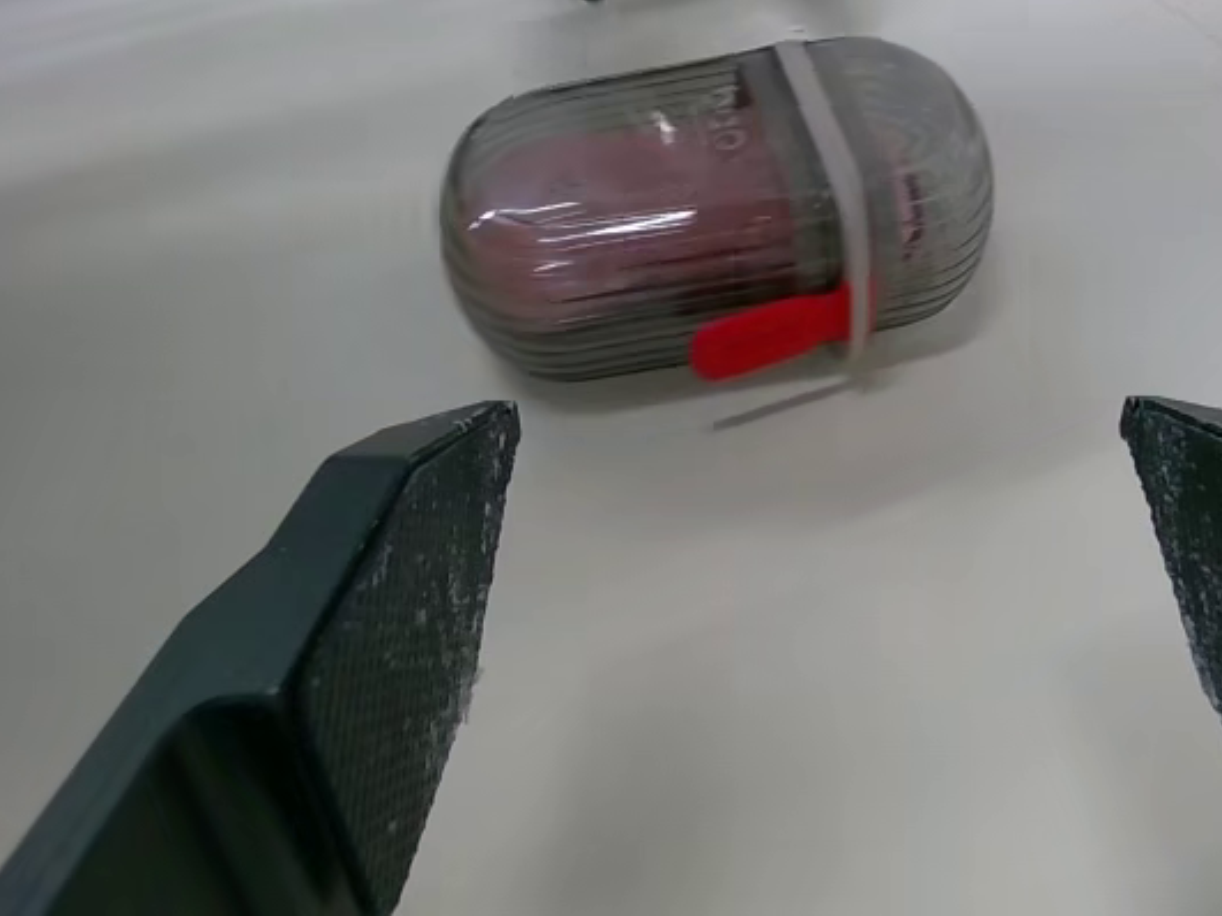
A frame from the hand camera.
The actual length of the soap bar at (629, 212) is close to 111 millimetres.
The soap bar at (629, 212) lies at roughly 172 millimetres from the camera.
